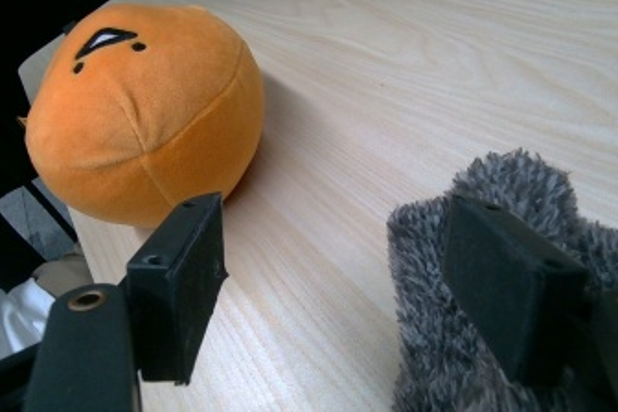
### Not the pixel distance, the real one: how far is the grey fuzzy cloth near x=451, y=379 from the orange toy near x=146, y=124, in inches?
About 5.7 in apart.

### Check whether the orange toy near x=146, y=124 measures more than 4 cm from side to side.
Yes.

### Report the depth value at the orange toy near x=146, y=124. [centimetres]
Close to 16.8 cm.

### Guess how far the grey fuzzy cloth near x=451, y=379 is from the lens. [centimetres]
It's roughly 10.2 cm from the lens.

